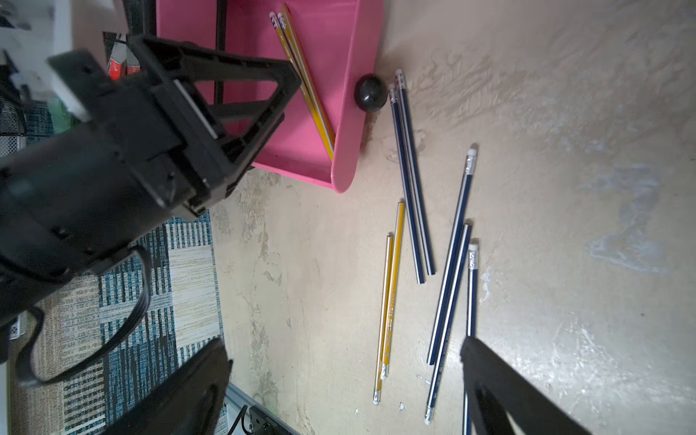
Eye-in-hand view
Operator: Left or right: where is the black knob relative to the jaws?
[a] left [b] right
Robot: b
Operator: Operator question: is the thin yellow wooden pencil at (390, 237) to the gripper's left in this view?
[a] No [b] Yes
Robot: a
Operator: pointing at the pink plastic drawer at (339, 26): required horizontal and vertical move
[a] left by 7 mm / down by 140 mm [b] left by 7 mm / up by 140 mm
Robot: b
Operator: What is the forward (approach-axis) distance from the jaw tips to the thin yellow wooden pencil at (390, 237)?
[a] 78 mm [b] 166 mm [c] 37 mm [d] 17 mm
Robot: b
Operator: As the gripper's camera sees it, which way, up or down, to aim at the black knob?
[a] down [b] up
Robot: b
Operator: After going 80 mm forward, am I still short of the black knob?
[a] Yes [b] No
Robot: a
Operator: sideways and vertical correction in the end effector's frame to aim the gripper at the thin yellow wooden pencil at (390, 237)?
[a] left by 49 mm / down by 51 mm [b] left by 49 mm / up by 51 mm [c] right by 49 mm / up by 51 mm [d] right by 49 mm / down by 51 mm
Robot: d
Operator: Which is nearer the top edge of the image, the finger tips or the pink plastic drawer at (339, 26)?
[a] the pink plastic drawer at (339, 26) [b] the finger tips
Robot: a
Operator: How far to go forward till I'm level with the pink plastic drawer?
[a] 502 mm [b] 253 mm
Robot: b
